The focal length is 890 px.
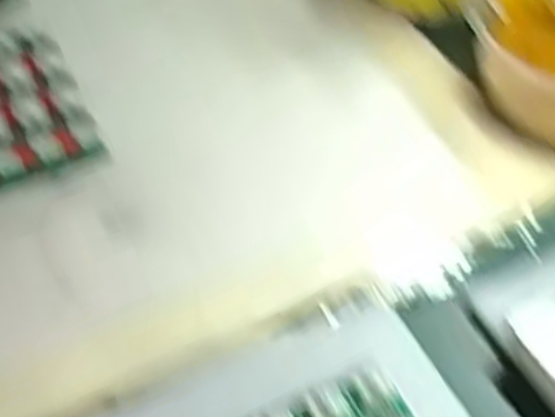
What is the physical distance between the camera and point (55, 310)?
41.6 cm

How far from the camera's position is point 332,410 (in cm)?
36.2

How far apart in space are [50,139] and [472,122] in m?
0.234

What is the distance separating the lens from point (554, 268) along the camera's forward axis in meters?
0.407

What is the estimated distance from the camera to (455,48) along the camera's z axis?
20.39 inches

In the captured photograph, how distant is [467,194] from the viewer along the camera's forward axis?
51.6 centimetres

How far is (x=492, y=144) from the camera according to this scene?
51.1 centimetres

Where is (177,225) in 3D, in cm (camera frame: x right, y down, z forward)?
(-5.2, 0.9, 45.4)

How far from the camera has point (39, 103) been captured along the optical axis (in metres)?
0.465

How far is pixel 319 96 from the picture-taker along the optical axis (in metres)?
0.472

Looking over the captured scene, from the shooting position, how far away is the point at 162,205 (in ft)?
1.488

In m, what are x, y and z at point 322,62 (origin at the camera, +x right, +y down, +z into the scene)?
(0.024, -0.078, 0.476)

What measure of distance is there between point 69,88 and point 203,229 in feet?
0.357

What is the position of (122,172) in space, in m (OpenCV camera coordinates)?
(-0.080, -0.019, 0.453)
